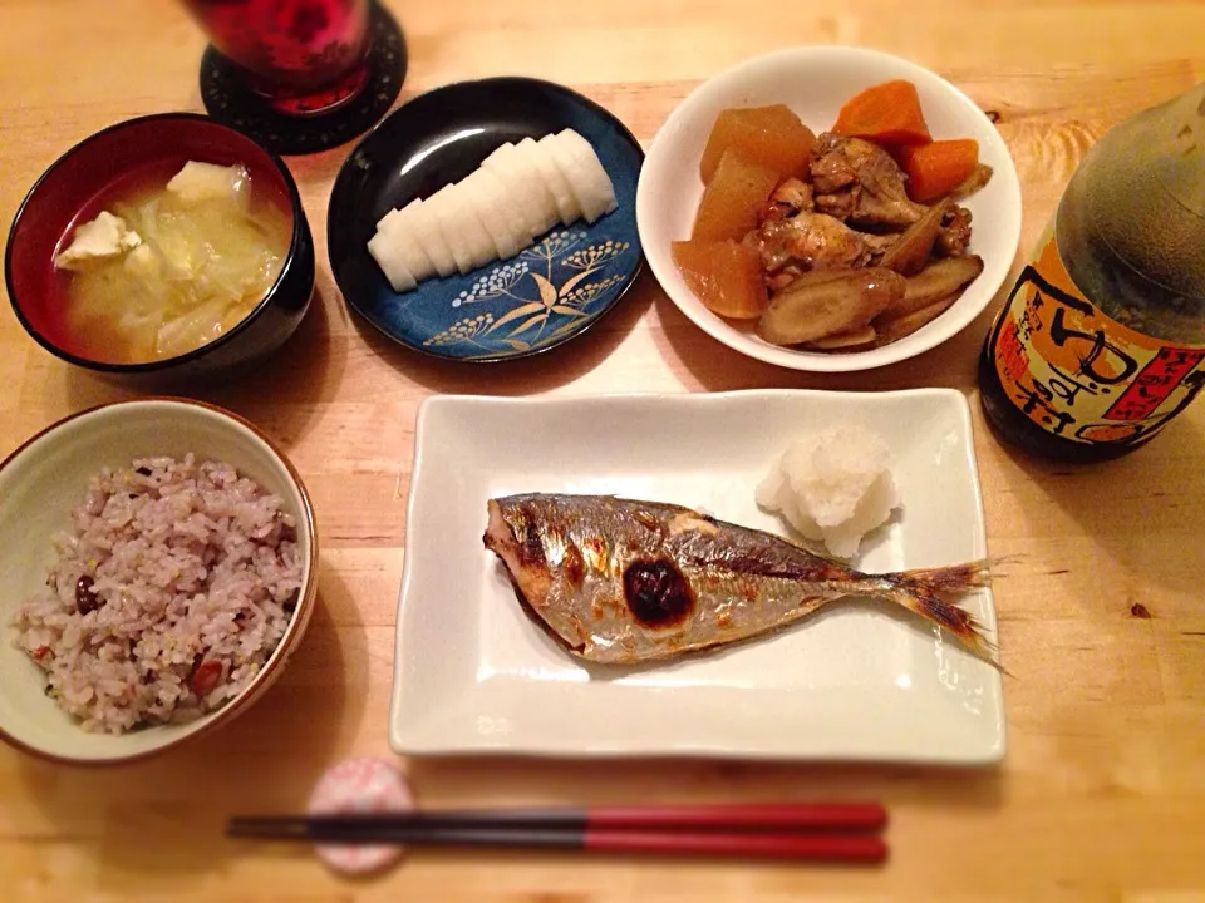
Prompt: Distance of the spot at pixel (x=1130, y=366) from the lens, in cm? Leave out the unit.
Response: 38.1

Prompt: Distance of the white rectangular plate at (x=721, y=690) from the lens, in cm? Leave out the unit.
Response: 41.5

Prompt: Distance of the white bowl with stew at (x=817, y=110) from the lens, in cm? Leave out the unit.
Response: 51.6

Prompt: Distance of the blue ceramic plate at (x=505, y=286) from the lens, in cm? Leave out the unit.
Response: 50.3

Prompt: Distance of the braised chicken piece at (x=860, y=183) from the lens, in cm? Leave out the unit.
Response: 47.7

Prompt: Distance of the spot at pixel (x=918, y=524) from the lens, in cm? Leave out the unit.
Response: 43.6

